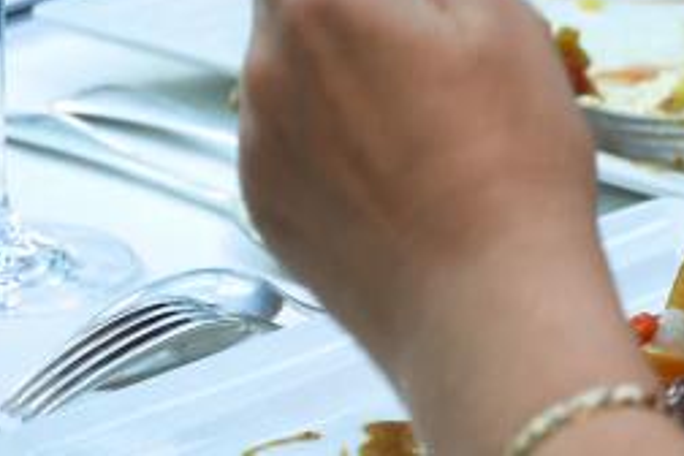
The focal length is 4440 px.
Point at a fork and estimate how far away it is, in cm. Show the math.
Position in the image: (118, 351)
Edges: (1, 405), (275, 327)
Size in pixels = sqrt((275 - 1)^2 + (405 - 327)^2) = 285 px
Physical size ≈ 7.8 cm
Depth = focal length * physical size / size in pixels = 4440 * 7.8 / 285 = 121.5 cm
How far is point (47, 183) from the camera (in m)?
1.388
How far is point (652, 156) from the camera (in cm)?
140.4
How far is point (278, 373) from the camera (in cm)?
118.8
